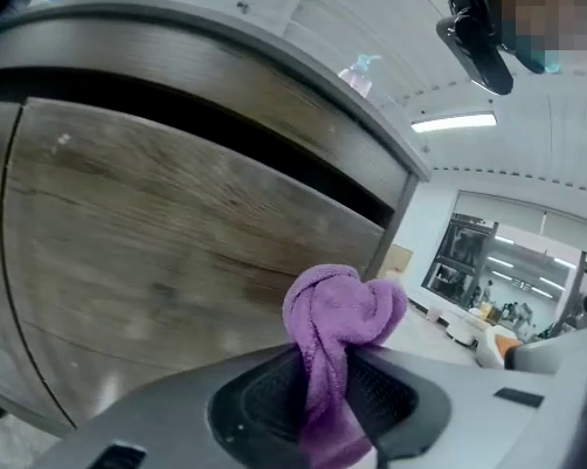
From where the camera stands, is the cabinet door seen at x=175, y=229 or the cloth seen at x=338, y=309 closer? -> cloth
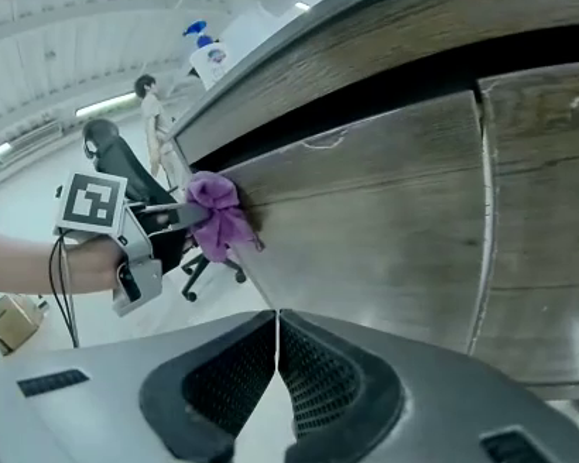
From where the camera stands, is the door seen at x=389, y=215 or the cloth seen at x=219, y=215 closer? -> door
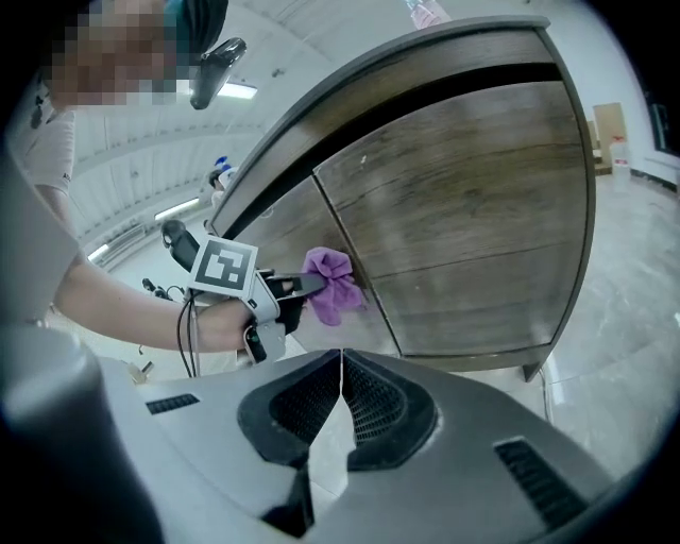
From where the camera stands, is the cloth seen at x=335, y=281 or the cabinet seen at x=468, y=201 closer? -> cabinet
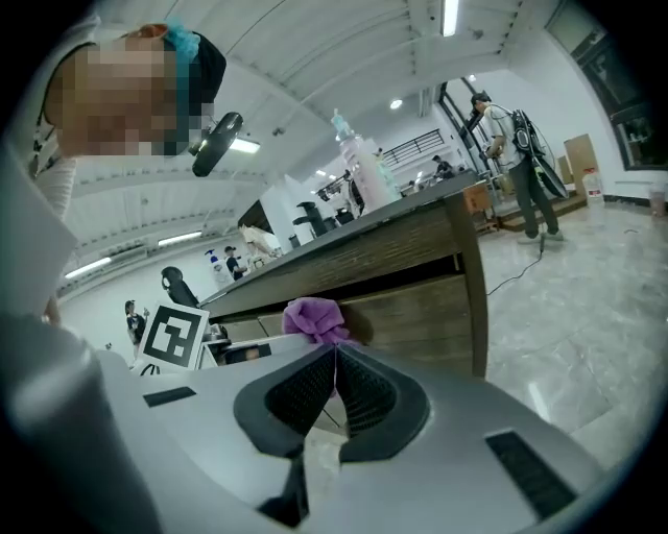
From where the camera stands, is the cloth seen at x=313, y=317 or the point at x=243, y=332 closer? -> cloth seen at x=313, y=317
